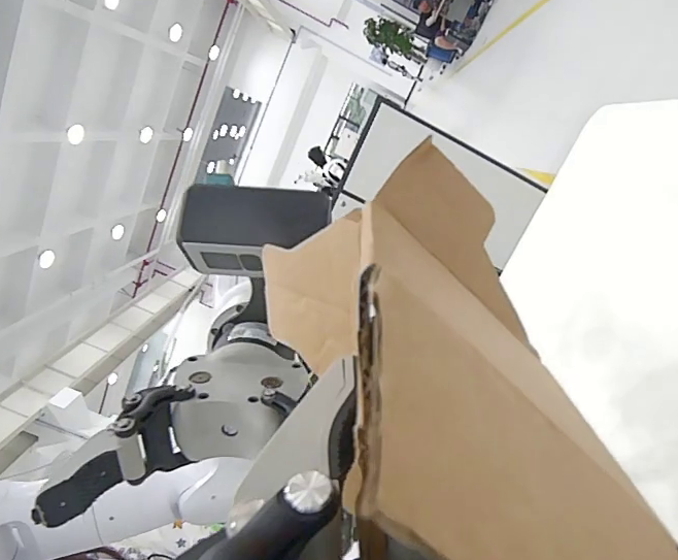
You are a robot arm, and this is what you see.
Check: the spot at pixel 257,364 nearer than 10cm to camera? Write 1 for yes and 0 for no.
0
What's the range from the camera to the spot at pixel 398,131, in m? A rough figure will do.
1.67m
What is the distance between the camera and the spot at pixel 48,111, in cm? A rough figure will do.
521cm
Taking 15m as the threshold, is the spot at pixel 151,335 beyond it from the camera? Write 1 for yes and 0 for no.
0
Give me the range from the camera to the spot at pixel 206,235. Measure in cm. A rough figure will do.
22cm
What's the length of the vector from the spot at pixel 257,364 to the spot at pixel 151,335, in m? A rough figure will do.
6.56m
